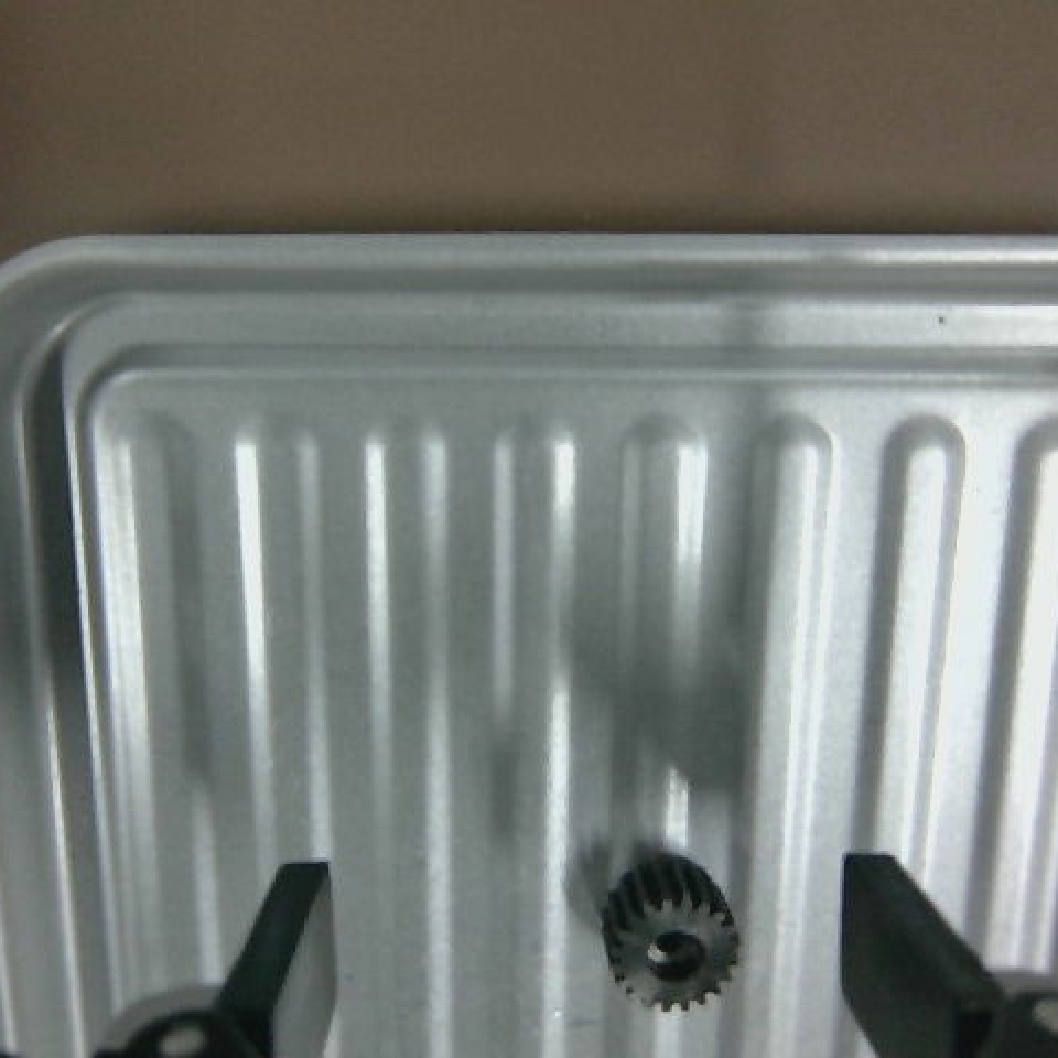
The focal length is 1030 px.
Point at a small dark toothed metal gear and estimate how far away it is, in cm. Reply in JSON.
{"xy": [666, 920], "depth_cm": 16.3}
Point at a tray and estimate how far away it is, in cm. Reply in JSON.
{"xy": [466, 567], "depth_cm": 16.5}
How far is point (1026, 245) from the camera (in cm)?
14.3
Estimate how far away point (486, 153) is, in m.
0.15
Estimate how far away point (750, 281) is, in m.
0.15
